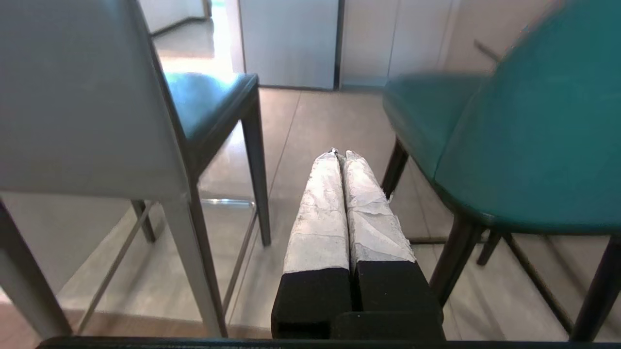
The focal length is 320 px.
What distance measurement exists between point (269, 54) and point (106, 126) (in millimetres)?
1921

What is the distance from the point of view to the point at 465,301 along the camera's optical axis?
0.905 meters

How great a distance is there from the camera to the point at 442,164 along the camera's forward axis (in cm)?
41.7

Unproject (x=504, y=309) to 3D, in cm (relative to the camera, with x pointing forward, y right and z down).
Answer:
(88.5, 55.7, 37.6)

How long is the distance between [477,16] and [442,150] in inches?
65.69

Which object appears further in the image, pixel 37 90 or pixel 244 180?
pixel 244 180

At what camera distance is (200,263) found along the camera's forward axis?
1.616 feet

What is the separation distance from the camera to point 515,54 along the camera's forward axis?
28.3cm

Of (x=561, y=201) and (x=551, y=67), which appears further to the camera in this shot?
(x=561, y=201)

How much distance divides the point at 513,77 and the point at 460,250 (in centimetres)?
27.7

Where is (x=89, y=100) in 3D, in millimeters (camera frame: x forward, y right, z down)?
(333, -237, -84)

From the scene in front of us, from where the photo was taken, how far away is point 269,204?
48.80 inches

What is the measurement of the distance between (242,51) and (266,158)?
1.010 meters

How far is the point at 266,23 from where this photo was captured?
199.0 centimetres

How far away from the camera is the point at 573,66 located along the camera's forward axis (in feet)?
0.811

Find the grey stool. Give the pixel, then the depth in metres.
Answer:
(88, 102), 0.334 metres

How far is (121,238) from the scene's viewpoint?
41.81 inches

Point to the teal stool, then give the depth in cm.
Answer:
[524, 141], 30.4 cm

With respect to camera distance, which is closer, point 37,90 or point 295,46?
point 37,90
